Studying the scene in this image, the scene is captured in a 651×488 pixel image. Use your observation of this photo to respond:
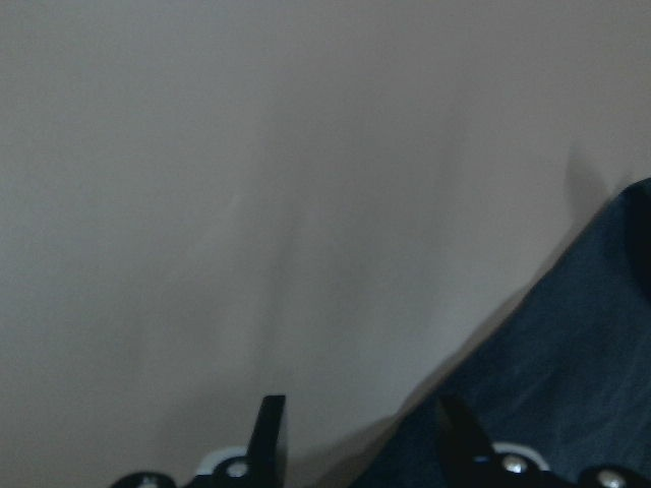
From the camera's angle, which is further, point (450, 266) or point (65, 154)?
point (450, 266)

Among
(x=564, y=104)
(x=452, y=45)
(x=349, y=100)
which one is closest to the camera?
(x=349, y=100)

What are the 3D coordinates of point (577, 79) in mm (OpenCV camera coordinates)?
(151, -100, 284)

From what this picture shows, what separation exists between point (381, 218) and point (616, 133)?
0.576 feet

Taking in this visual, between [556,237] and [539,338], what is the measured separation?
0.06m

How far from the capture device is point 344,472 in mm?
195

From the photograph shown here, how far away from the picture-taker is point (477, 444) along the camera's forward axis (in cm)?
11.6

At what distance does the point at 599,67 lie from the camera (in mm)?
293

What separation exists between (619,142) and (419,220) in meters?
0.16

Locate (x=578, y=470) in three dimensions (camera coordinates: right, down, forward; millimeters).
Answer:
(129, 115, 241)

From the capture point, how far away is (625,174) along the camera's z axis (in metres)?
0.28

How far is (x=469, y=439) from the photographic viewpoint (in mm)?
119

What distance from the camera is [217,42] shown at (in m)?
0.20

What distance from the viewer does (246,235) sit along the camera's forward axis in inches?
7.57

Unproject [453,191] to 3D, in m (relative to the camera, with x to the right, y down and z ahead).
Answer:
(0.064, -0.028, 0.237)

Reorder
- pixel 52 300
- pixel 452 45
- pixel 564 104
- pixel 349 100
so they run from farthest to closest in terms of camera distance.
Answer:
1. pixel 564 104
2. pixel 452 45
3. pixel 349 100
4. pixel 52 300

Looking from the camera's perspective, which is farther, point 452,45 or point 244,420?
point 452,45

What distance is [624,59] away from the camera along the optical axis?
30.3 centimetres

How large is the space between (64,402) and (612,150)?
12.20 inches

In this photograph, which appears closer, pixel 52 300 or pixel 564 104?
pixel 52 300

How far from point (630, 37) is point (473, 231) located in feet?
0.64

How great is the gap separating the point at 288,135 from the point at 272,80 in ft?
0.08

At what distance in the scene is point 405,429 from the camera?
8.17 inches
